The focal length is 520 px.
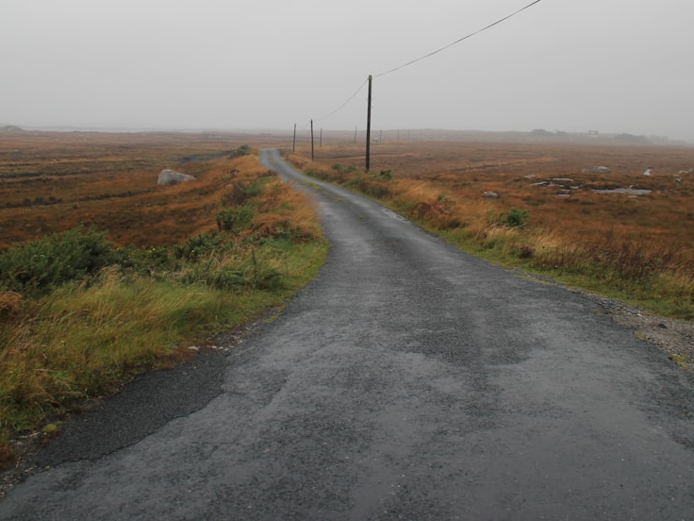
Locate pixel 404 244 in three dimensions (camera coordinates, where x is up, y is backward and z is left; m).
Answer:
(0.48, -16.16, -1.75)

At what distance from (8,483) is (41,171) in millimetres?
66399

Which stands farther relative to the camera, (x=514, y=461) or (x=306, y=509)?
(x=514, y=461)

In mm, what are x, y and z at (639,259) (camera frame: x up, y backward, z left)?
(32, -12186, -6665)

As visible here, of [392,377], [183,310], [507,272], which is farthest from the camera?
[507,272]

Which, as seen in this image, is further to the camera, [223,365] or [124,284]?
[124,284]

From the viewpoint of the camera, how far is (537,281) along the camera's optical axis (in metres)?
11.6

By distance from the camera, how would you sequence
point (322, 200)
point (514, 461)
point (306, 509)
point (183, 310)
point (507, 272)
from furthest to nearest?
point (322, 200) > point (507, 272) > point (183, 310) > point (514, 461) > point (306, 509)

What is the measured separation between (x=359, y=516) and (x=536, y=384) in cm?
314

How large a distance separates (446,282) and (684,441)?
652 centimetres

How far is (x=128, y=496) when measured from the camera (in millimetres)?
3777

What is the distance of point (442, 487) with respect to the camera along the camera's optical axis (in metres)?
3.96

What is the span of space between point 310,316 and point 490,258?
7.81m

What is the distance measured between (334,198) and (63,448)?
24555mm

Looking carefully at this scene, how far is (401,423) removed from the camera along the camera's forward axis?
4983mm

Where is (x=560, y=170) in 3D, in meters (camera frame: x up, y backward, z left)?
(12.25, -71.98, -28.95)

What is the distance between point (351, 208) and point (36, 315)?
18848 mm

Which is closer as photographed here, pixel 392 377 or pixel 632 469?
pixel 632 469

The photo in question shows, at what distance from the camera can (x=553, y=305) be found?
9.42m

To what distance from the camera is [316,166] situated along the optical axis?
4913 cm

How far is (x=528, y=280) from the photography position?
459 inches

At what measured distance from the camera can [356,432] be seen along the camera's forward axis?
15.7 feet

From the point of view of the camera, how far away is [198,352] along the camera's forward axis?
271 inches
